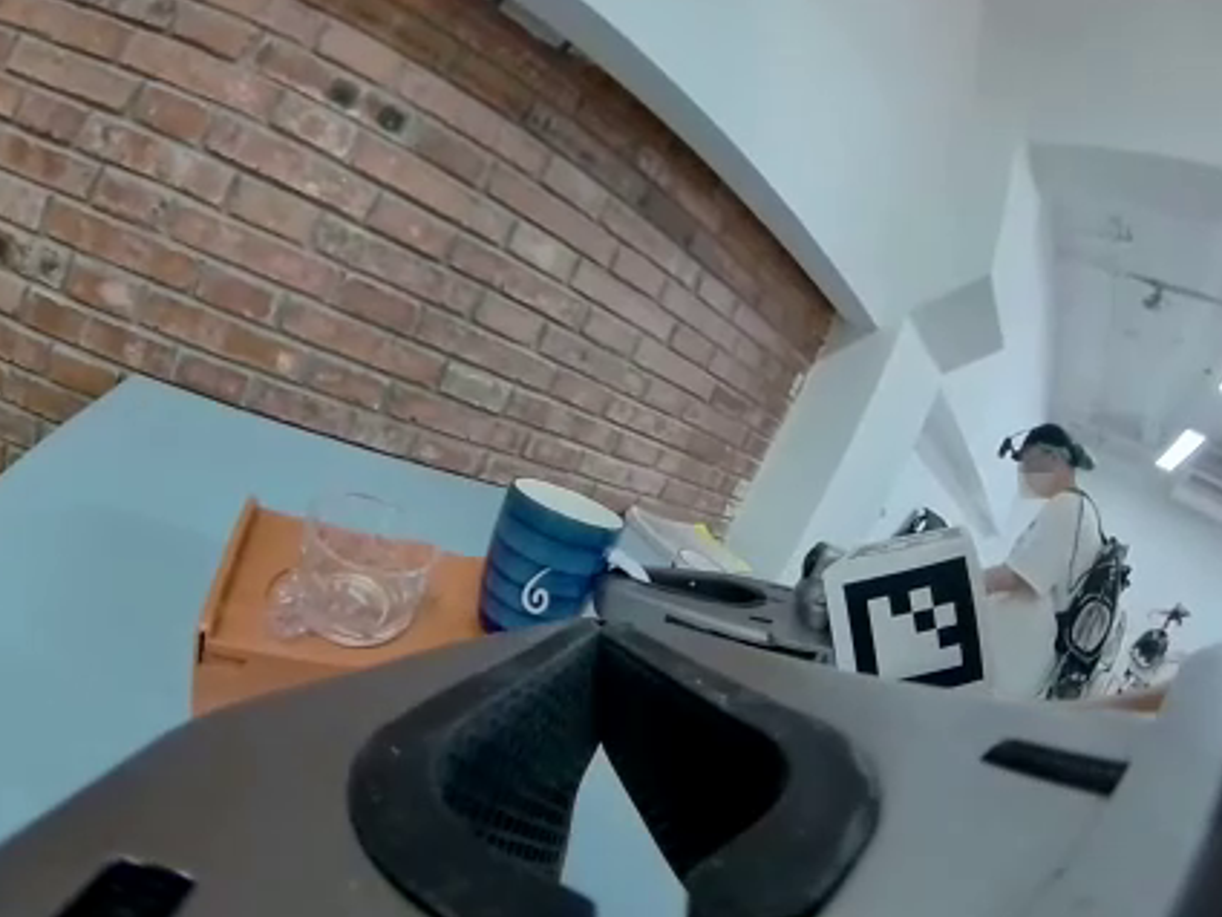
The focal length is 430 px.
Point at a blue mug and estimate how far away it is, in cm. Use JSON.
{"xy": [551, 537], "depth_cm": 21.9}
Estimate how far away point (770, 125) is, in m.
0.588
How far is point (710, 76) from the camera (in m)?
0.514
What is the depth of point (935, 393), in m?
1.080
